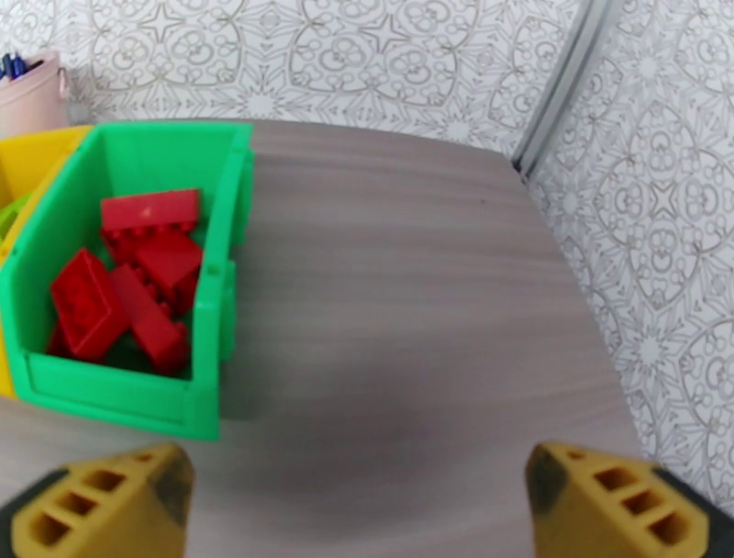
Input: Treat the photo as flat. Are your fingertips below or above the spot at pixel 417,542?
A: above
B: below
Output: A
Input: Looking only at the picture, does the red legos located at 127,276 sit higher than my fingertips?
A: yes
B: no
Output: A
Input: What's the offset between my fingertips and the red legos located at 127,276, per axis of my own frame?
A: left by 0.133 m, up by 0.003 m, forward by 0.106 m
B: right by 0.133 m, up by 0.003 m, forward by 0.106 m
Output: A
